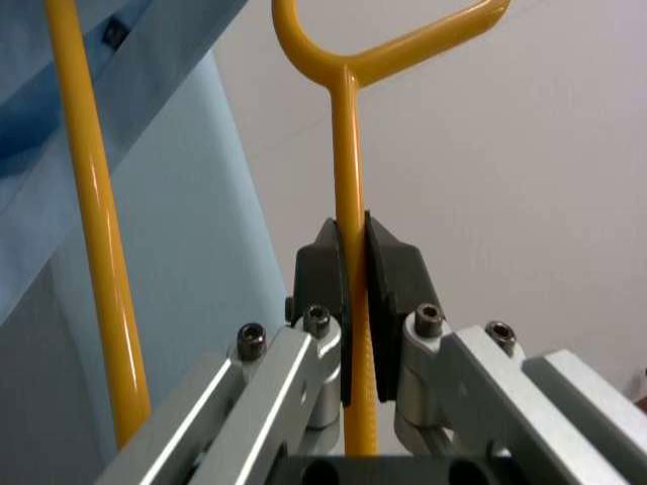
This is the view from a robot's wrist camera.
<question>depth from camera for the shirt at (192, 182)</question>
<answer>65.1cm</answer>
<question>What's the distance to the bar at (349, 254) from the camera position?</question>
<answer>12.3cm</answer>
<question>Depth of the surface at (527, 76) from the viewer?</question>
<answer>70.4cm</answer>
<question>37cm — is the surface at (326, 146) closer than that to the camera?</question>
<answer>No</answer>
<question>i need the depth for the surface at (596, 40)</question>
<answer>69.9cm</answer>
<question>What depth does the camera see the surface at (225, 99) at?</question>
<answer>69.4cm</answer>
